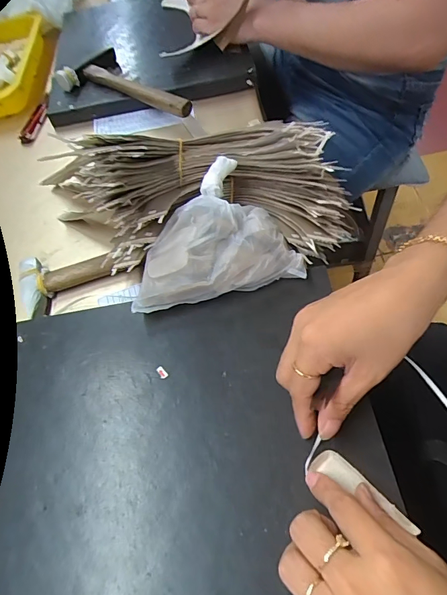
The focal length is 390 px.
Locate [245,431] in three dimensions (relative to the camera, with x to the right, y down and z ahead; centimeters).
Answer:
(1.7, 10.5, 30.4)

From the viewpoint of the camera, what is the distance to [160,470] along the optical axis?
297mm

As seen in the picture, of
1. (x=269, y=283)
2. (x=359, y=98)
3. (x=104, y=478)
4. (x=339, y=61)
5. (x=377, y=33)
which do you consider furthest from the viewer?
(x=359, y=98)

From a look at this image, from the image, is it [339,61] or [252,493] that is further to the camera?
[339,61]

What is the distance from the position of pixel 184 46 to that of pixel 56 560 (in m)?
0.633

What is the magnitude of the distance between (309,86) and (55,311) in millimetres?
550

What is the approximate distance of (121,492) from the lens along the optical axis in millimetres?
292

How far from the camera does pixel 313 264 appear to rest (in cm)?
36.9

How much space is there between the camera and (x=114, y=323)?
362mm

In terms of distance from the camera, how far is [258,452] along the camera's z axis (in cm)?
29.6

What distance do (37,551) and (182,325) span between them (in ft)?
0.651

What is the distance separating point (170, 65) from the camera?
54.7 cm

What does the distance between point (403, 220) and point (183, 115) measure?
987mm

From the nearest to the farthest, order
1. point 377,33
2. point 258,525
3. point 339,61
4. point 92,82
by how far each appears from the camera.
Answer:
point 258,525 < point 377,33 < point 339,61 < point 92,82

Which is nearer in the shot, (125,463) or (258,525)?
(258,525)

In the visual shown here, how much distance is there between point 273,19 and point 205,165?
242 millimetres

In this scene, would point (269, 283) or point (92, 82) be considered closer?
point (269, 283)

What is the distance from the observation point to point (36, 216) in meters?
0.479

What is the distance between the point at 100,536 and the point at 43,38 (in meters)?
0.766

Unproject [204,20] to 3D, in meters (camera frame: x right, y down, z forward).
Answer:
(-0.027, -0.387, 0.543)

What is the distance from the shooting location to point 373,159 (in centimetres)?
65.1

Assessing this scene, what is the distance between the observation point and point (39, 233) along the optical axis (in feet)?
1.509

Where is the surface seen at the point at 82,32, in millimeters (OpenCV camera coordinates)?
(-237, -448, 658)
